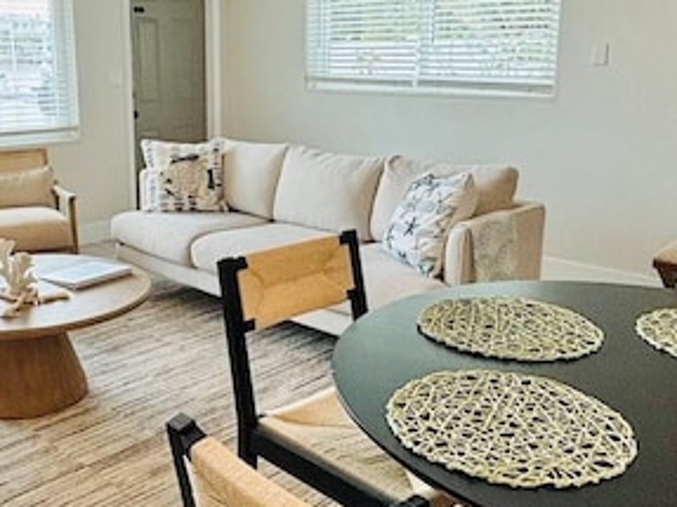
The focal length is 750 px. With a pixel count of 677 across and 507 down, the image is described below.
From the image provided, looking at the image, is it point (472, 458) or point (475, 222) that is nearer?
point (472, 458)

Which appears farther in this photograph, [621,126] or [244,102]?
[244,102]

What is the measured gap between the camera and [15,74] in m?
4.86

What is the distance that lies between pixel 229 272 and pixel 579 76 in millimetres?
3393

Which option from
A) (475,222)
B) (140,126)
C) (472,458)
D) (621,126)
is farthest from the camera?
(140,126)

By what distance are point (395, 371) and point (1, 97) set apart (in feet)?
14.1

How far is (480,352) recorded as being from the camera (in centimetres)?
156

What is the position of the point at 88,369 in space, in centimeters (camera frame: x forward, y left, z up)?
(326, 111, -51)

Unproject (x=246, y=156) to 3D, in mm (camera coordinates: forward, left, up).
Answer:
(4349, 551, 570)

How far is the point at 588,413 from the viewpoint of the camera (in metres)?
1.33

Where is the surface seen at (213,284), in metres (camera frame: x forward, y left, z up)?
(3.80, 0.65, -0.15)

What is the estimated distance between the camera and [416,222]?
3.31 m

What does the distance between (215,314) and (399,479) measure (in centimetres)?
250

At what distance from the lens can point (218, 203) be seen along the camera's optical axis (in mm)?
4345

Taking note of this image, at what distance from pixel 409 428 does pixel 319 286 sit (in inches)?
30.1

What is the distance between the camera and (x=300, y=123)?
589 cm

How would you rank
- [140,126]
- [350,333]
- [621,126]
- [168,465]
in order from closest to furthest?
[350,333]
[168,465]
[621,126]
[140,126]

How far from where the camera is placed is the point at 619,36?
434 cm

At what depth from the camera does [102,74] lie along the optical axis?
17.3ft

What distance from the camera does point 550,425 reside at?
128 centimetres

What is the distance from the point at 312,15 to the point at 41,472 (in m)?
4.12

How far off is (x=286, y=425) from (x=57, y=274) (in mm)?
1741

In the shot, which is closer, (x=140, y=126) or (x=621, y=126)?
(x=621, y=126)
